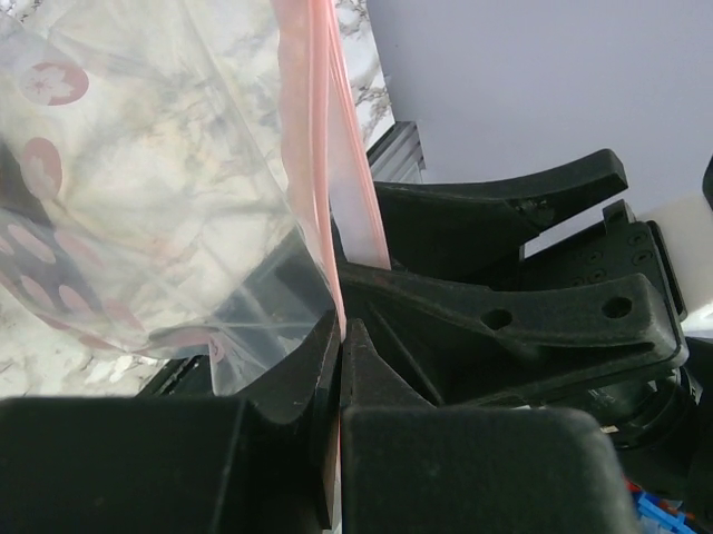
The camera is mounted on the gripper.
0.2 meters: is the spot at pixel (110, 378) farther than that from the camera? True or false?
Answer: True.
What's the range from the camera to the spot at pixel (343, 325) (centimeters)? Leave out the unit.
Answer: 13.1
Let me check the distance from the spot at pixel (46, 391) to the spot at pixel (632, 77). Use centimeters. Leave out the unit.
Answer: 69.0
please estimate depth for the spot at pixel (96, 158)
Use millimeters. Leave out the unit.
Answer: 345
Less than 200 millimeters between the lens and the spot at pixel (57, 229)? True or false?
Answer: False.
